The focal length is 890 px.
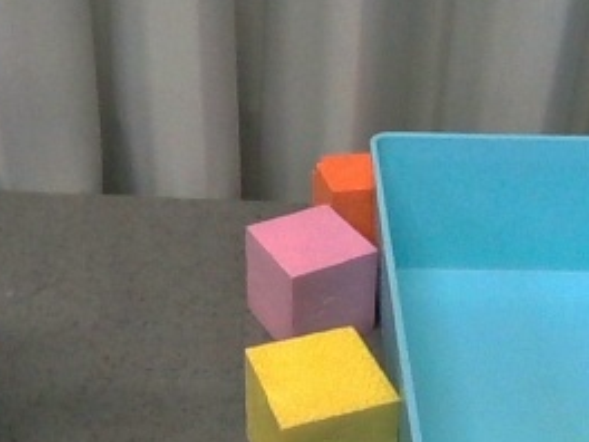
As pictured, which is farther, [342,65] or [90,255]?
[342,65]

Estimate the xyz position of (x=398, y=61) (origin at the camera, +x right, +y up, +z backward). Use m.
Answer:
(0.080, 0.123, -0.689)

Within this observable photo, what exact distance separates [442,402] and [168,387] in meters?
0.156

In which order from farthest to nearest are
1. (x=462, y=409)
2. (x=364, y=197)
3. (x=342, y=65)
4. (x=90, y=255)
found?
(x=342, y=65) → (x=90, y=255) → (x=364, y=197) → (x=462, y=409)

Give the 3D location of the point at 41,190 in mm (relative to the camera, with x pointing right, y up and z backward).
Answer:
(-204, 24, -706)

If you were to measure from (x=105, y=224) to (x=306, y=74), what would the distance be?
0.635 ft

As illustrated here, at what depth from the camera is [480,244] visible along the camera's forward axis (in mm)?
613

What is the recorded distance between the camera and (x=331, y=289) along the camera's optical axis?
52.5 centimetres

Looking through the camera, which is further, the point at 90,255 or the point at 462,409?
the point at 90,255

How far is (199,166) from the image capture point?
0.696 metres

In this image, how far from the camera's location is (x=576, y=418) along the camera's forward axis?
496mm

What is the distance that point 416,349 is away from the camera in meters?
0.543

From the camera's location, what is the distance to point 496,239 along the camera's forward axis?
612 millimetres

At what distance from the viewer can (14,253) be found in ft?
2.059

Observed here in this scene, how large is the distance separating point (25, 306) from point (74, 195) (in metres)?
0.145

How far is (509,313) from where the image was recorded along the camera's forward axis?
57.7 cm

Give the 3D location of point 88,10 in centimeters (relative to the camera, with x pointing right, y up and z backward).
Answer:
(-15.4, 15.7, -65.4)

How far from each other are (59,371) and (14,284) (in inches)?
3.92

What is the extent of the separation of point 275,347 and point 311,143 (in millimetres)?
304

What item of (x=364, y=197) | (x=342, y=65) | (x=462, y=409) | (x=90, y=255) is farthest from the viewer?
(x=342, y=65)

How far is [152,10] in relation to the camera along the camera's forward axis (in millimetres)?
640

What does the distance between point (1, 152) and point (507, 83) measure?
0.397m

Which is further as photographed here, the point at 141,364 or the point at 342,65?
the point at 342,65
